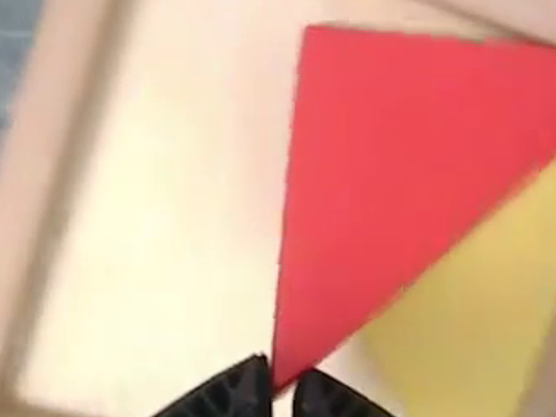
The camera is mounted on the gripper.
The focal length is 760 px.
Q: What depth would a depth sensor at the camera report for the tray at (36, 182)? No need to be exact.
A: About 148 millimetres
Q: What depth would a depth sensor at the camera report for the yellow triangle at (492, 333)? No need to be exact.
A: About 154 millimetres
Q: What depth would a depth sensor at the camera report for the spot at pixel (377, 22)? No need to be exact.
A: About 150 millimetres
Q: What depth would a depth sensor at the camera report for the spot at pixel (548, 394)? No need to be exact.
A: About 156 millimetres
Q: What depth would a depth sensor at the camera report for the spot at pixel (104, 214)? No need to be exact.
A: About 153 millimetres
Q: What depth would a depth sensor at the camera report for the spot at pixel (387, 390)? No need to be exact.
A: About 155 millimetres
